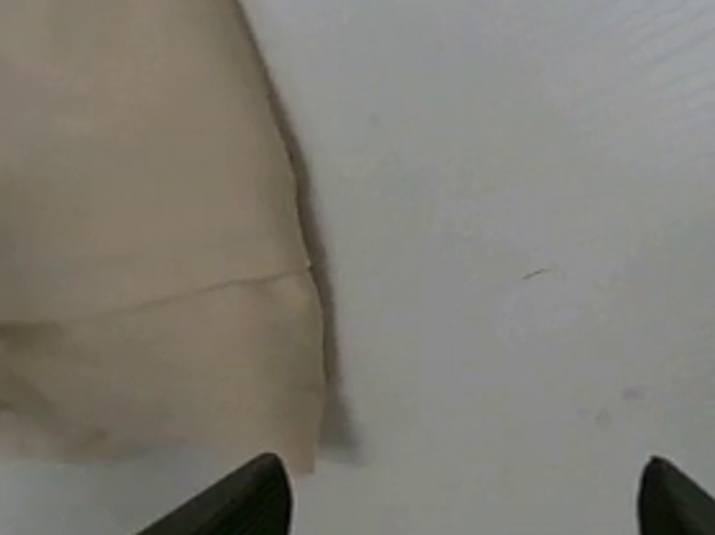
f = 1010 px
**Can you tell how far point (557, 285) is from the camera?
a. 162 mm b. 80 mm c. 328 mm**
c

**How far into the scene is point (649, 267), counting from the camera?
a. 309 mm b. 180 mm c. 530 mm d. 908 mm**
a

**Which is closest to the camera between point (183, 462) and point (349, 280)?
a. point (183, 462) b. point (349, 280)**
b

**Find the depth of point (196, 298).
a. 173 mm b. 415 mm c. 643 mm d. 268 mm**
b

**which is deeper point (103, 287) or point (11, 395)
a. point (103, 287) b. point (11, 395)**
b

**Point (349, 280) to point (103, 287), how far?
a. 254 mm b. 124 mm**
b

